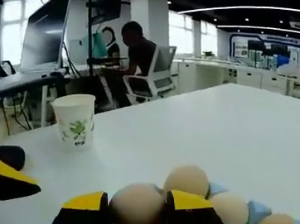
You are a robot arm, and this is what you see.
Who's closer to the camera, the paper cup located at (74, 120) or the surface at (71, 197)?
the surface at (71, 197)
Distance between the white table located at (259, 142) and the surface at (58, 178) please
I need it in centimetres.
34.9 cm
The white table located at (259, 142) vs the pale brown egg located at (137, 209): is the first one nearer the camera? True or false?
false
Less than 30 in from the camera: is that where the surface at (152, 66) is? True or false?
false
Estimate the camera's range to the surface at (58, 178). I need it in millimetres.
199 mm
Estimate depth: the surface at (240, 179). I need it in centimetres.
20.1 cm
